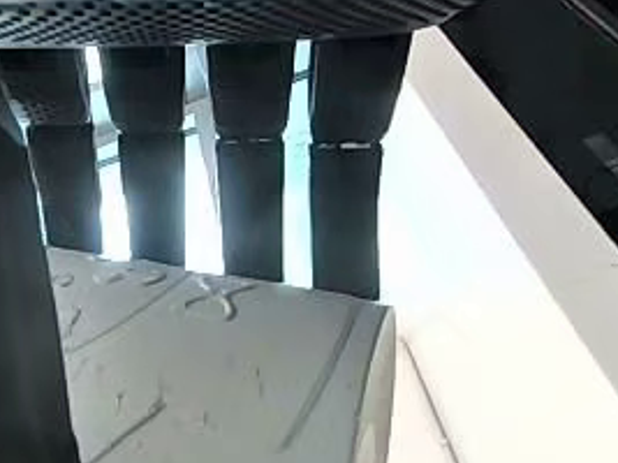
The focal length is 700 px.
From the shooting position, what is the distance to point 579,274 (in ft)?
1.206

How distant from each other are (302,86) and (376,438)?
0.058 metres

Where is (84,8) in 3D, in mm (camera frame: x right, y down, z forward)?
(-24, -24, 74)

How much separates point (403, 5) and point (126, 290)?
0.061 metres

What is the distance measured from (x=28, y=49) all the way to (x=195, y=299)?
0.155 feet

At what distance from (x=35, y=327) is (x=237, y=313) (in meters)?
0.049

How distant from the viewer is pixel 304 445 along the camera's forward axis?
0.313ft

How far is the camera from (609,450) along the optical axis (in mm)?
367

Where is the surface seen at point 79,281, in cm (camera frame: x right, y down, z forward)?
(-3.8, 0.8, 11.2)

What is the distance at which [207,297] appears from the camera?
11.0 centimetres

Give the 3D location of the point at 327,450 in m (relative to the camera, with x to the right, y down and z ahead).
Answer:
(0.002, 0.029, 0.095)

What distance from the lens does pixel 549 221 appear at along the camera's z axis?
394 mm

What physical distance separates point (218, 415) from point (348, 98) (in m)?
0.056

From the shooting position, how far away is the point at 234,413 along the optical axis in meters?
0.098

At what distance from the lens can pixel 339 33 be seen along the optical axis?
3.59 inches

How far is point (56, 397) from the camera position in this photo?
69 millimetres

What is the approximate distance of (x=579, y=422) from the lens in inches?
15.90
